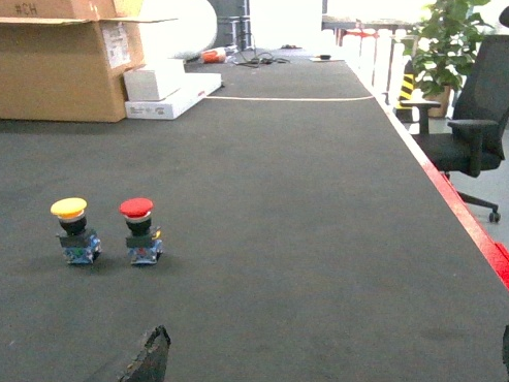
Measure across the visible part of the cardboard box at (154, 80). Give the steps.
True span: about 10.5 cm
Opposite edges: (152, 63), (158, 100)
Span in pixels = sqrt((158 - 152)^2 + (100 - 63)^2) = 37 px
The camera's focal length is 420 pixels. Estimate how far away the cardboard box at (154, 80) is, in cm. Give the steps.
Depth = focal length * true span / span in pixels = 420 * 10.5 / 37 = 119.2 cm
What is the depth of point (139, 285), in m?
0.477
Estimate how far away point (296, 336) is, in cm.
40.9
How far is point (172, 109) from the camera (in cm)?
112.9
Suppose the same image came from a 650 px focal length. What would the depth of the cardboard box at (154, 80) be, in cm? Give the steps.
Depth = focal length * true span / span in pixels = 650 * 10.5 / 37 = 184.5 cm
